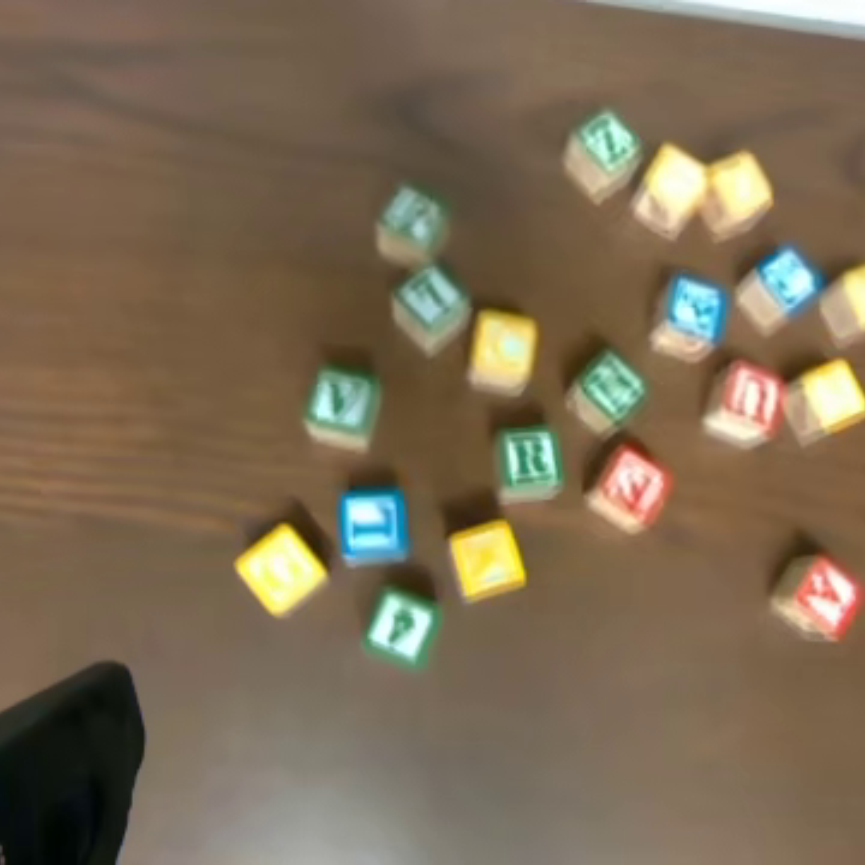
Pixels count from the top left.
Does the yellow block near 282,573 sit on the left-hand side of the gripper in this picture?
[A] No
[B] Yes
[B] Yes
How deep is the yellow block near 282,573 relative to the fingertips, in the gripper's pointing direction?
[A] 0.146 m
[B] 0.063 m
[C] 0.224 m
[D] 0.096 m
[C] 0.224 m
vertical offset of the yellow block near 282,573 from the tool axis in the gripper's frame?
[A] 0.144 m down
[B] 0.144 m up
[A] 0.144 m down
